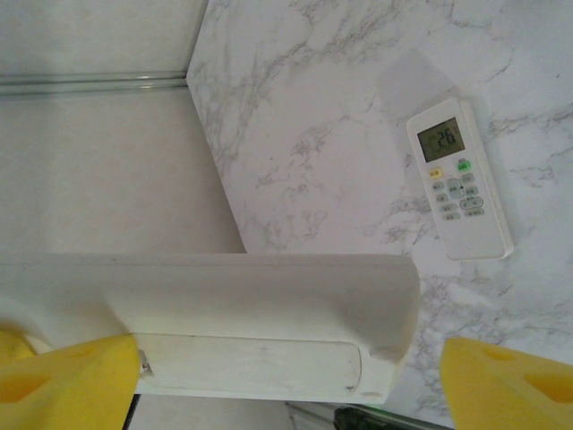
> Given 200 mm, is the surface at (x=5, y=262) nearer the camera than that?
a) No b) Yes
b
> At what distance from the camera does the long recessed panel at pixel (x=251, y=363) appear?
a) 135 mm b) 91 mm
b
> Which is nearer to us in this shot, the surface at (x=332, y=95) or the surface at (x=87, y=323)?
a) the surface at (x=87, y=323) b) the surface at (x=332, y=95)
a
